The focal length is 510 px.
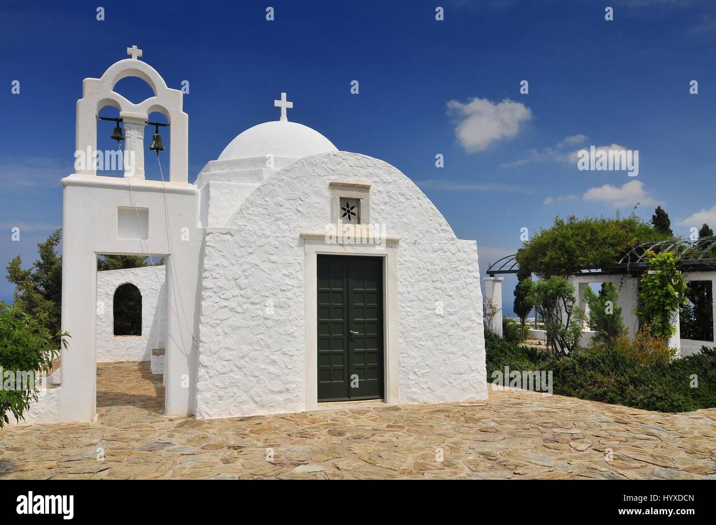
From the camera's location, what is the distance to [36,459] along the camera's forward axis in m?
5.54

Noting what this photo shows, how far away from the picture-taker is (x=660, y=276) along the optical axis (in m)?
12.9

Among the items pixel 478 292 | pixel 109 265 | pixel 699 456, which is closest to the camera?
pixel 699 456

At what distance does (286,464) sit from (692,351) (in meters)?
12.7

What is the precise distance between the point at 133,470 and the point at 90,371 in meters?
2.54

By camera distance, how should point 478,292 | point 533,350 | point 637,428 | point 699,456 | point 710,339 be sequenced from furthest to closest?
point 710,339, point 533,350, point 478,292, point 637,428, point 699,456

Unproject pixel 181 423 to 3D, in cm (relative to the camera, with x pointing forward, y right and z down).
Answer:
(705, -242, 221)

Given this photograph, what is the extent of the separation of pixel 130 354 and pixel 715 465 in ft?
47.0

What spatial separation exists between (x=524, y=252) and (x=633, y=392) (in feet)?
30.1

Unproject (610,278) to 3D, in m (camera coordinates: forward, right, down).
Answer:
(15.23, 7.47, 0.47)

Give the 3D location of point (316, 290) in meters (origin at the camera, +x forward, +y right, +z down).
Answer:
(8.02, -0.64, 0.43)

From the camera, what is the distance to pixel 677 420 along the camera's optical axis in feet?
24.8

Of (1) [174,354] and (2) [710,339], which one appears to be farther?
(2) [710,339]

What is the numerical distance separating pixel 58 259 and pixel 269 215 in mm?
13788

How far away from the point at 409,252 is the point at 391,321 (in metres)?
1.20

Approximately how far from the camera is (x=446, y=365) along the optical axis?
344 inches

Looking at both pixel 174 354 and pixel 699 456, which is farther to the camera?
pixel 174 354

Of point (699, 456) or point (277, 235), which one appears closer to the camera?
point (699, 456)

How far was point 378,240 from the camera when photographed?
8446 millimetres

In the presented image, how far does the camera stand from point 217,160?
33.9 ft

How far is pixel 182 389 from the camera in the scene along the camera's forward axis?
24.9 ft

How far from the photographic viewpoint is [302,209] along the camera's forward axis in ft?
26.6

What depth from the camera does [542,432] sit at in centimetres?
687
